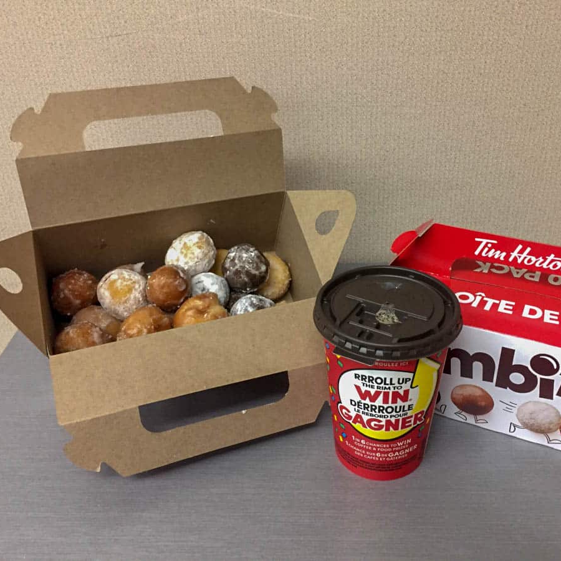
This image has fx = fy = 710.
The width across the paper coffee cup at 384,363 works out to 74 mm.
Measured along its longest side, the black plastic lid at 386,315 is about 93 mm.
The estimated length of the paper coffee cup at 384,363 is 136 mm.
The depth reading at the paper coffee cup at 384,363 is 432 mm.
